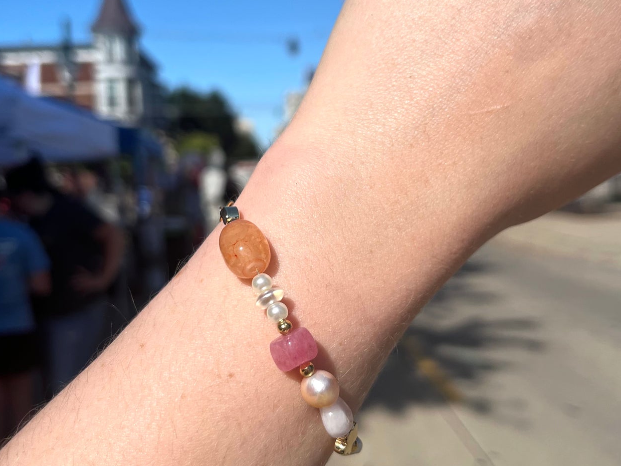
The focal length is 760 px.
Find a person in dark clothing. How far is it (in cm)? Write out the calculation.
Location: (70, 271)
Opposite edges: (39, 161), (83, 367)
Size in pixels = √((83 − 39)² + (367 − 161)²) = 211 px
Real size ≈ 116.6 cm
Distance = focal length × real size / size in pixels = 760 × 116.6 / 211 = 420.0 cm
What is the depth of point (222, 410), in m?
0.86
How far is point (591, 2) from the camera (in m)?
0.93
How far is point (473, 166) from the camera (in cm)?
93.4
